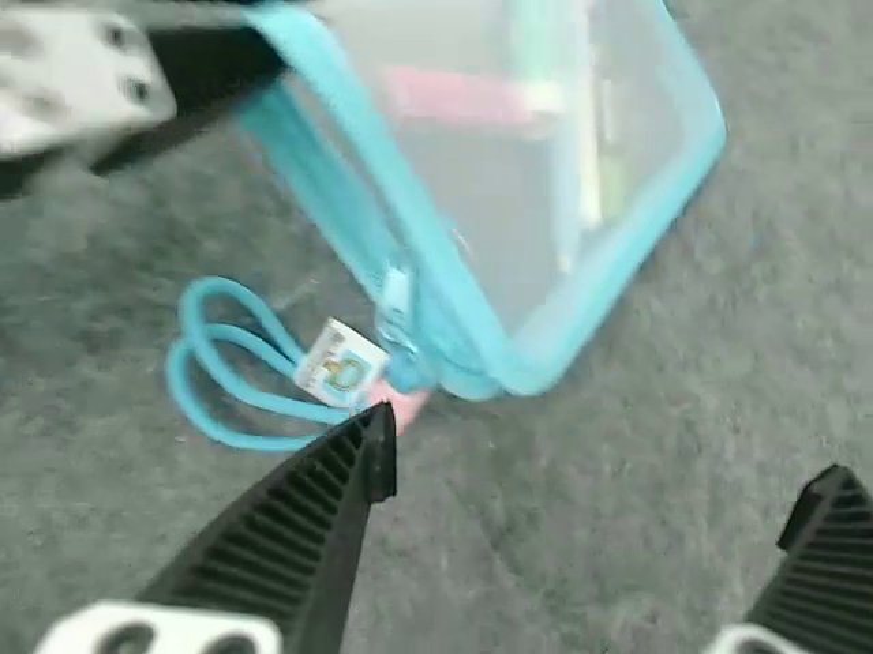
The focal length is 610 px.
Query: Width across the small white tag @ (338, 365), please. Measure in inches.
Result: 1.1 inches
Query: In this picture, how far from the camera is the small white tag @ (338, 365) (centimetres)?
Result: 23.9 centimetres
